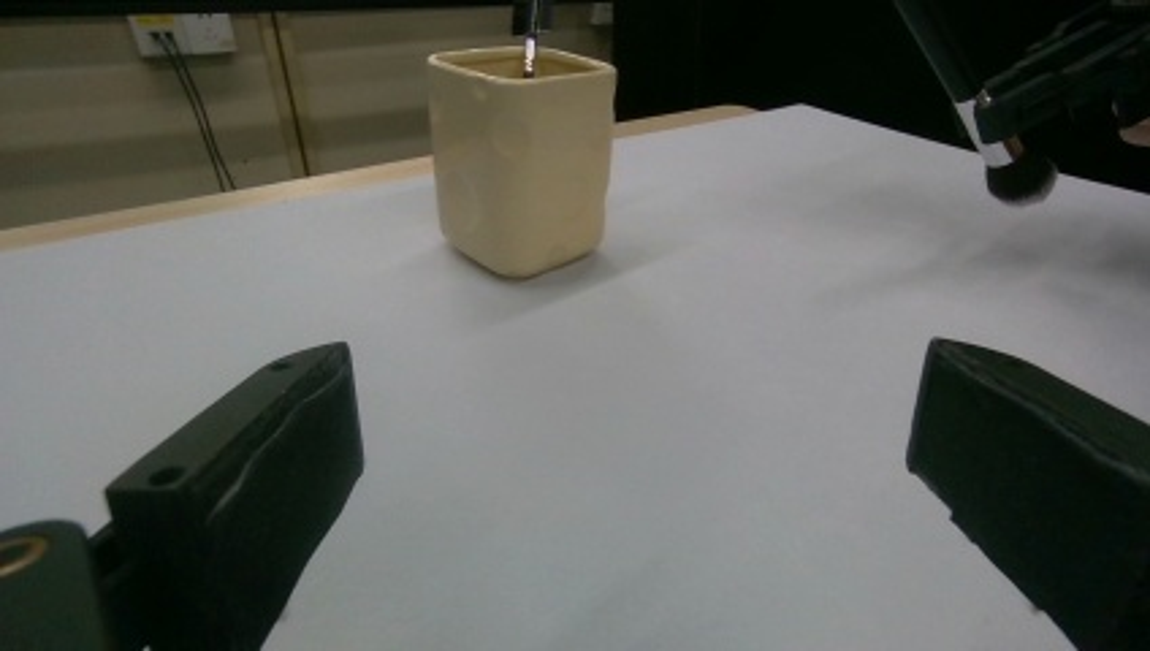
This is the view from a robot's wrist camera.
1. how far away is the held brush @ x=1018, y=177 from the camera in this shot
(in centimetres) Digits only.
34.6
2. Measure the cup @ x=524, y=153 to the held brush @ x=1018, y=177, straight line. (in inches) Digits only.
11.5
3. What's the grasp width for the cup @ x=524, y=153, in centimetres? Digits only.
9.5
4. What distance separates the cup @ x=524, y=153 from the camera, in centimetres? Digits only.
28.7
